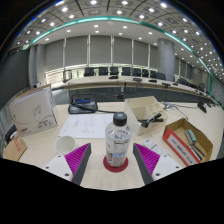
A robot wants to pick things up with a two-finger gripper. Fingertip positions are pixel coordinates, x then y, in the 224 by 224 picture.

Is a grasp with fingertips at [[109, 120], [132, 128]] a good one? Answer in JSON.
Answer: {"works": true}

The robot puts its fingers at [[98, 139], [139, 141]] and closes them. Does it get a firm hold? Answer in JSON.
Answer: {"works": false, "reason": "misses"}

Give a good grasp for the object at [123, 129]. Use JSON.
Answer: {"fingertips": [[101, 127], [137, 128]]}

